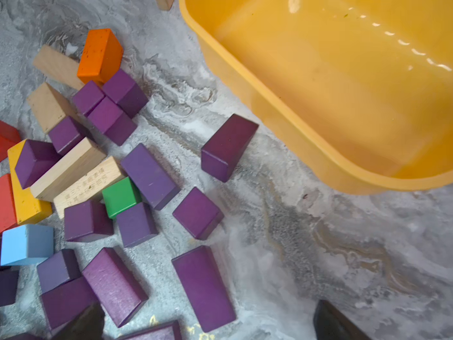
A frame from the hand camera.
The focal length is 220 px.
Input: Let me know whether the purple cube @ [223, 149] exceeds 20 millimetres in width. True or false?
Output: True.
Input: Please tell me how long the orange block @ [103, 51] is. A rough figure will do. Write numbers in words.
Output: Sixty-one millimetres.
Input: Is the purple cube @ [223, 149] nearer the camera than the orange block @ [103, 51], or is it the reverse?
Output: The purple cube.
